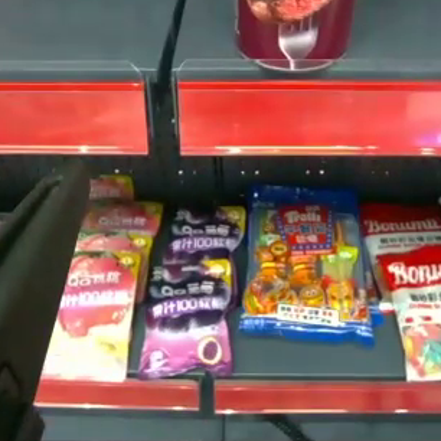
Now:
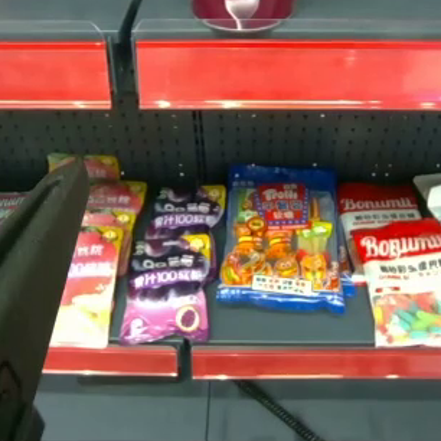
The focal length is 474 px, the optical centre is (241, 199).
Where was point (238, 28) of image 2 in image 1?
[290, 68]
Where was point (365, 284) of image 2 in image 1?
[393, 313]
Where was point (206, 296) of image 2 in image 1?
[229, 326]
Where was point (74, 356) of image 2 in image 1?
[92, 390]
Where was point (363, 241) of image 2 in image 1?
[391, 267]
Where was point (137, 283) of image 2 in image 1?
[156, 311]
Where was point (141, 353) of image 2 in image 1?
[162, 387]
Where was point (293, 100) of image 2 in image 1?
[350, 146]
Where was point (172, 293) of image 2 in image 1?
[192, 323]
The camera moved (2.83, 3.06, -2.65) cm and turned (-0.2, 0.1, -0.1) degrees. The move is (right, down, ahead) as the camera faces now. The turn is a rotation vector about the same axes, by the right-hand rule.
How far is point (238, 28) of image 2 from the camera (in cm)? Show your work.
Match in image 1: (290, 68)
Lens distortion: small
Without the rotation = (290, 68) rotated by (0.2, -0.1, 0.1) degrees = (289, 66)
Disparity in x = 289 - 238 = 51 px
Pixels from centre = 289 - 241 = 48 px
Depth = (focal length * move right - pixels from centre * move ahead) / disparity = (474 * 2.83 - 48 * (-2.65)) / 51 = (1341.42 - (-127.2)) / 51 = 1468.62 / 51 = 28.8 cm
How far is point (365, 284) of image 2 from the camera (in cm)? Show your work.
Match in image 1: (393, 313)
Lens distortion: small
Without the rotation = (393, 313) rotated by (0.2, -0.1, 0.1) degrees = (392, 311)
Disparity in x = 392 - 365 = 27 px
Pixels from centre = 392 - 241 = 151 px
Depth = (focal length * move right - pixels from centre * move ahead) / disparity = (474 * 2.83 - 151 * (-2.65)) / 27 = (1341.42 - (-400.15)) / 27 = 1741.57 / 27 = 64.5 cm
